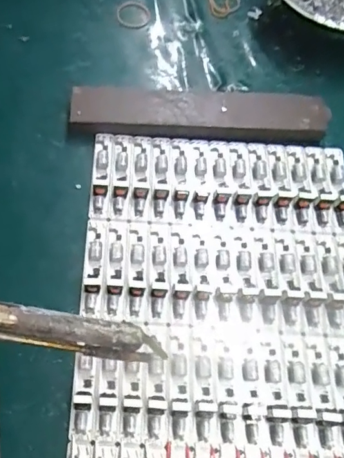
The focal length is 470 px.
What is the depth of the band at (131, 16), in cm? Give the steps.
Edge pixels: (116, 15), (150, 15)
Actual size ≈ 3.2 cm
Size in pixels = 150 − 116 = 34 px
Depth = focal length × actual size ÷ size in pixels = 470 × 3.2 ÷ 34 = 44.2 cm
